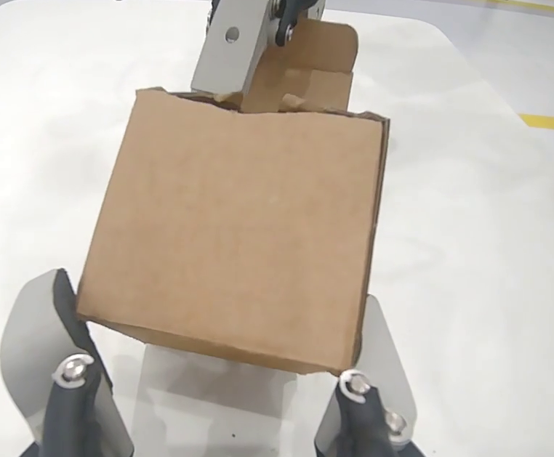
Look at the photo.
Of the surface at (469, 249) and the carton @ (235, 225), the one with the larger depth is the surface at (469, 249).
The camera is separated from the surface at (449, 230) by 26 cm.
From the look of it, the surface at (526, 81) is 196 cm from the camera.
The vector from the surface at (469, 249) to the carton @ (235, 225) has a length of 20 cm.
The real-world distance between the surface at (526, 81) and the surface at (382, 91) is approximately 201 cm.
Measured in 3D, the distance from the surface at (388, 207) to the surface at (449, 230) is 4 cm.
